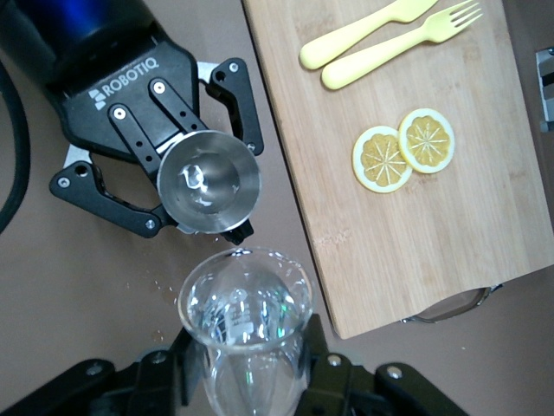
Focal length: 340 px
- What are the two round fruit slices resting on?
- The fruit slices are resting on a wooden board.
- Taking depth into account, what's the distance between the surface at (211,111) and the steel cup at (209,182)? I need it in cm. Answer in JSON.
- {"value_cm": 15.0}
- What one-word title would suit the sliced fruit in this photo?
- Citrus
- Which is nearer in depth, the surface at (306,282) or the surface at (482,307)? Answer in JSON.
- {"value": "surface at (306,282)"}
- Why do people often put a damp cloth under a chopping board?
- A damp cloth helps stop the board from sliding while someone is cutting.
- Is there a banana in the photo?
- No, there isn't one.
